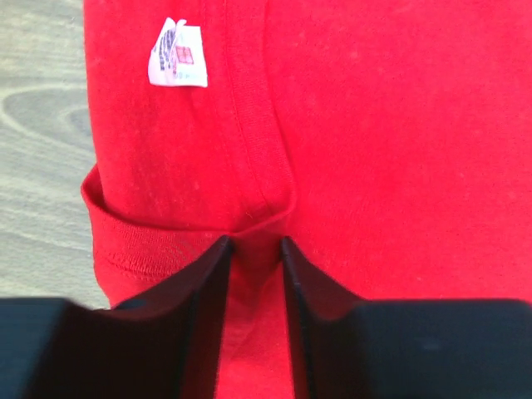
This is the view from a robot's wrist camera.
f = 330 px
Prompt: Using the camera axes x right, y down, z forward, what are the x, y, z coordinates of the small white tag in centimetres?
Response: (-4.0, -6.1, 14.1)

